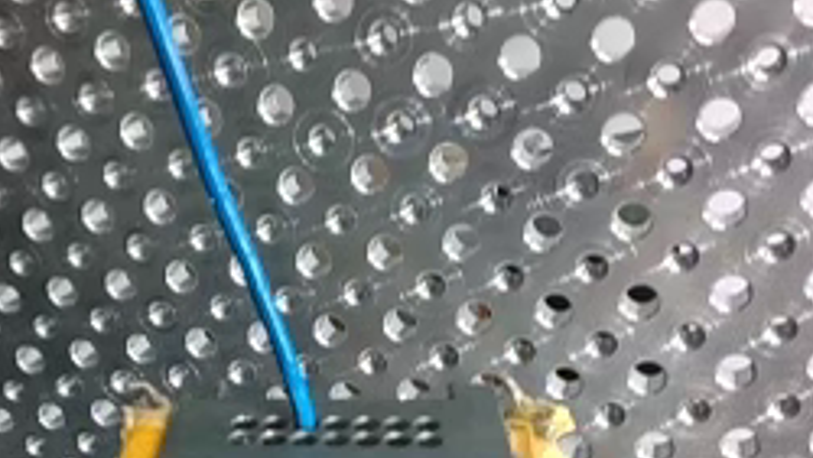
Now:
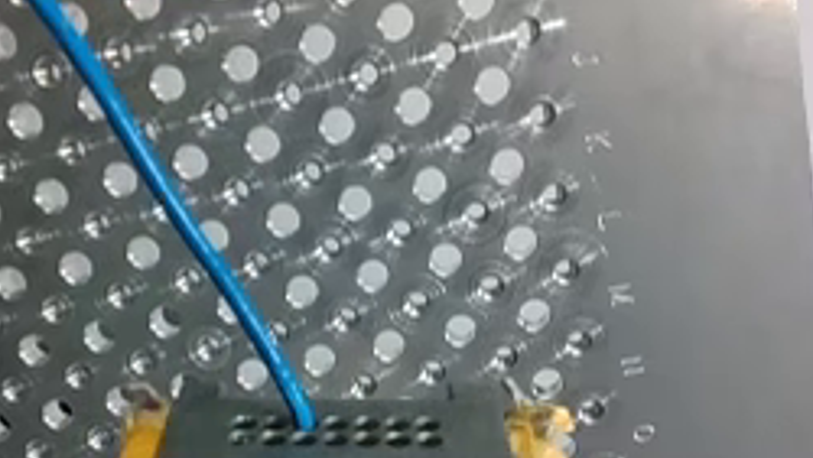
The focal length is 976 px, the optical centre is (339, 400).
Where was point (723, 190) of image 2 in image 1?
out of view
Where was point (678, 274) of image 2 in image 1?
out of view
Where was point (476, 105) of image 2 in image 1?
out of view
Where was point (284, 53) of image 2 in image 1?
out of view
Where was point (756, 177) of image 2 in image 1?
out of view
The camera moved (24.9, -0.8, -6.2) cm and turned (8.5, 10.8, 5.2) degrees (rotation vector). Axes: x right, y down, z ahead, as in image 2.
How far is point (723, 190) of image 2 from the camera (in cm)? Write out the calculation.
In image 1: out of view, so can't triangulate
Depth by eye ≈ 27.4 cm
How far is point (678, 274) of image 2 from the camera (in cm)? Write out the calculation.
In image 1: out of view, so can't triangulate
Depth by eye ≈ 28.4 cm
